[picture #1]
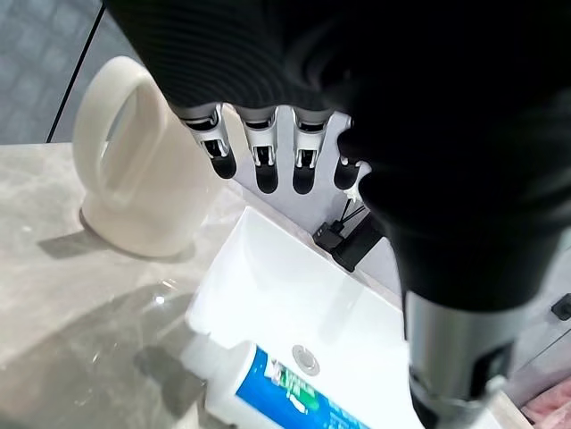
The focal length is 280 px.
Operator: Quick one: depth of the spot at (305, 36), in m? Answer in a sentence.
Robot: The depth is 0.047 m.
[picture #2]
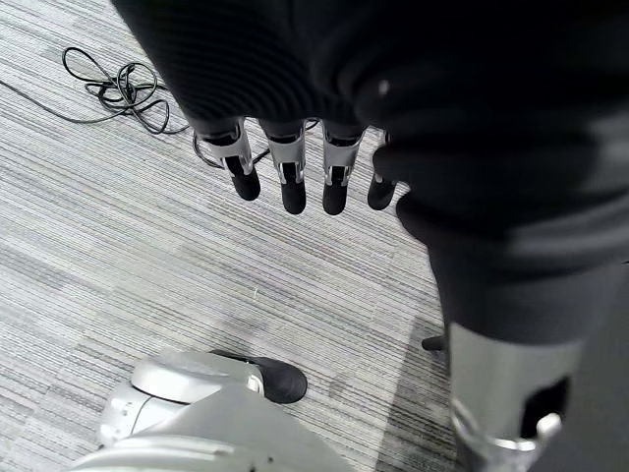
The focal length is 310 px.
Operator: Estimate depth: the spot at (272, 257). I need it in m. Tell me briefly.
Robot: About 0.562 m from the camera.
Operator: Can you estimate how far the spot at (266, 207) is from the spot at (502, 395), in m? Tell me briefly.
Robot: About 0.560 m apart.
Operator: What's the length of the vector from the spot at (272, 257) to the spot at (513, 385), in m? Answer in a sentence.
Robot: They're about 0.518 m apart.
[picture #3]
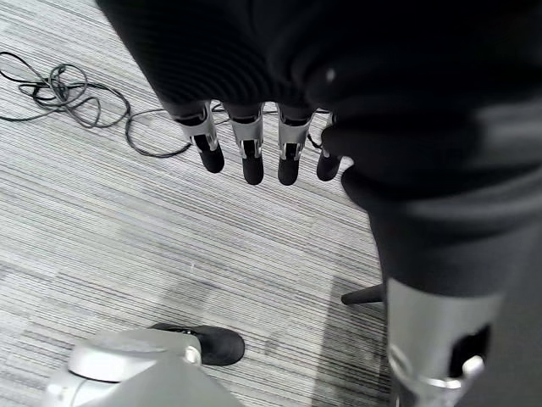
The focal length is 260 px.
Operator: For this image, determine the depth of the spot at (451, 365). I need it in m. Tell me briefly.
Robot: Maybe 0.070 m.
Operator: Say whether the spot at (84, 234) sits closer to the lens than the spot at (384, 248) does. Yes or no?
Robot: No.
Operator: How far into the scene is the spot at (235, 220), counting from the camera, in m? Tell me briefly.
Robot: 0.567 m, roughly.
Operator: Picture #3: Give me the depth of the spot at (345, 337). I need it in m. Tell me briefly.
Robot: Roughly 0.539 m from the viewpoint.
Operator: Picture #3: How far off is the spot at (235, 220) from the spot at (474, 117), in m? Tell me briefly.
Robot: Looks like 0.540 m.
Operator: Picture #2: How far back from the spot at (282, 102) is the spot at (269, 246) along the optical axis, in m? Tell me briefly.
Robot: Approximately 0.492 m.
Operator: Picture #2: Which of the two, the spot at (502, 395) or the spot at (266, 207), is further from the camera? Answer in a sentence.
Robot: The spot at (266, 207) is farther.
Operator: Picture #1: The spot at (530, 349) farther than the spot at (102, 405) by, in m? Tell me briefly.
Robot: Approximately 0.559 m.
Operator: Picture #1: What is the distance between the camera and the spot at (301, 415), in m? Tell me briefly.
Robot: Roughly 0.169 m from the viewpoint.
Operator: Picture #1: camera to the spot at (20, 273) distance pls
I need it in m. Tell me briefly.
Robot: Roughly 0.159 m from the viewpoint.
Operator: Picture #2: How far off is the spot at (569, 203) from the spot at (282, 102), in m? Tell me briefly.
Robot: Roughly 0.063 m.
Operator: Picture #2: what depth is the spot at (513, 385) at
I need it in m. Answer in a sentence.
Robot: It's about 0.061 m away.
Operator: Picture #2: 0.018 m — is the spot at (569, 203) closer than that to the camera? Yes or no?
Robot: No.
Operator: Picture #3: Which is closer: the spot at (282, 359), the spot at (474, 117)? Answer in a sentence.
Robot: The spot at (474, 117) is nearer the lens.
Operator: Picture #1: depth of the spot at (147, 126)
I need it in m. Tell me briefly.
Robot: Approximately 0.208 m.
